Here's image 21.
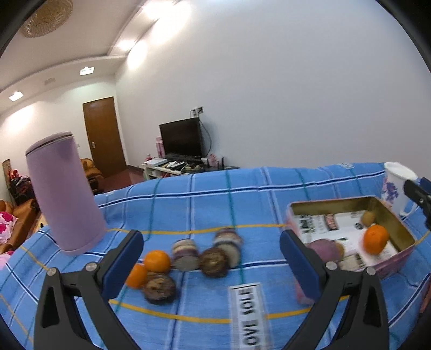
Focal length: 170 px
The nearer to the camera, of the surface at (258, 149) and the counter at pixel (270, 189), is the counter at pixel (270, 189).
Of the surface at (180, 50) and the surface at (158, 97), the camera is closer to the surface at (180, 50).
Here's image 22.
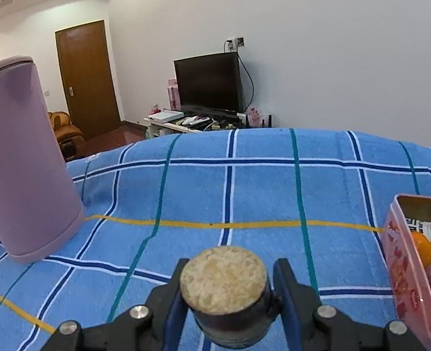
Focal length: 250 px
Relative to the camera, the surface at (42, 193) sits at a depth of 23.0 centimetres.
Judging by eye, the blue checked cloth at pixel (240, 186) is 27.3 centimetres from the camera.
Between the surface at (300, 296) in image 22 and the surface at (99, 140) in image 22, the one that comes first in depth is the surface at (300, 296) in image 22.
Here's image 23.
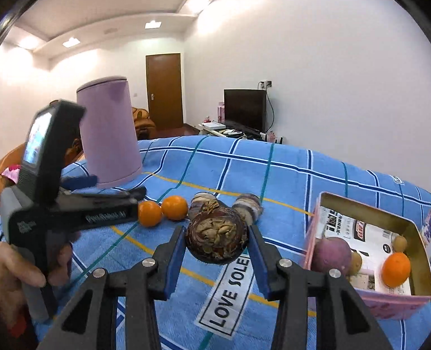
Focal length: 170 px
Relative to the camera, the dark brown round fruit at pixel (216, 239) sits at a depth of 10.0 centimetres.
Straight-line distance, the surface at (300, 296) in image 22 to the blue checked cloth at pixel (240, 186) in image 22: 19.5 centimetres.
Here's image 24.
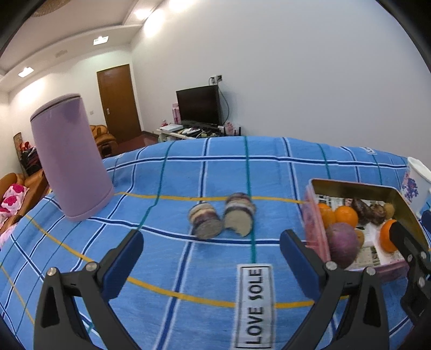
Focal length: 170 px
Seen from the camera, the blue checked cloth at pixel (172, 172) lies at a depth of 30.1 centimetres.
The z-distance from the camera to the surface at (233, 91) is 147.6 centimetres.
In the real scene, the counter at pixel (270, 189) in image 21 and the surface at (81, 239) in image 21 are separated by 38.8 centimetres, point to point.
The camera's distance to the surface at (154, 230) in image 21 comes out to 29.1 centimetres.
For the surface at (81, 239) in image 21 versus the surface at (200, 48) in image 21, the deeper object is the surface at (200, 48) in image 21.
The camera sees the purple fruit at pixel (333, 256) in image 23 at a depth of 11.6 centimetres.
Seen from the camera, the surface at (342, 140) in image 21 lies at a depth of 88.5 centimetres.
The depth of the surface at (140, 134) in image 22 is 366.4 centimetres.
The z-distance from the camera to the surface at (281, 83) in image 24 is 107.2 centimetres.
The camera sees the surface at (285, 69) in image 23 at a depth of 133.5 centimetres.
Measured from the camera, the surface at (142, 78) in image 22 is 304.6 centimetres away.
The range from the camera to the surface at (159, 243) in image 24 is 19.6 centimetres.
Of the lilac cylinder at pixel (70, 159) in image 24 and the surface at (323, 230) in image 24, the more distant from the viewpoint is the lilac cylinder at pixel (70, 159) in image 24.
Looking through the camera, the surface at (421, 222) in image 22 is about 18.7 centimetres away.
